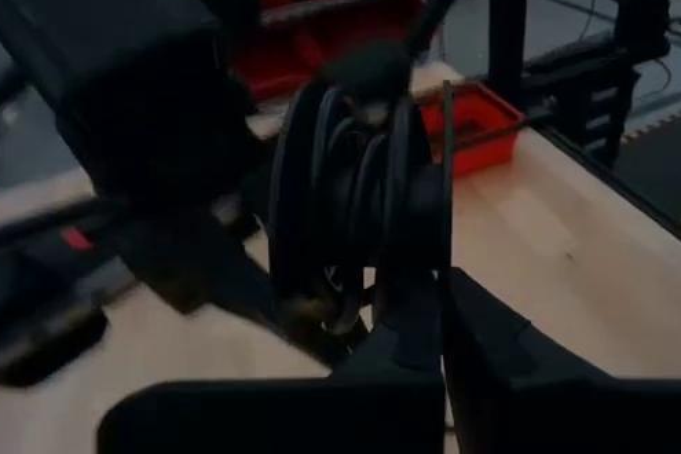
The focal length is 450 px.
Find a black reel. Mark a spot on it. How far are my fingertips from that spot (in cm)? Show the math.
Where the fingertips would meet: at (443, 288), depth ≈ 11.0 cm
Black reel: at (369, 224), depth ≈ 11.0 cm
Ahead = object depth - fingertip depth = 11.0 - 11.0 = 0.0 cm
Right of the fingertips ≈ -1.8 cm
Down from the fingertips ≈ -1.5 cm
Total distance = √(ahead² + right² + down²) = √(0.0² + (-1.8)² + (-1.5)²) = 2.3 cm
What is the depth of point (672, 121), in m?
1.835
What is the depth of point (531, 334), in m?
0.071
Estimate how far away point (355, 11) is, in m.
1.823
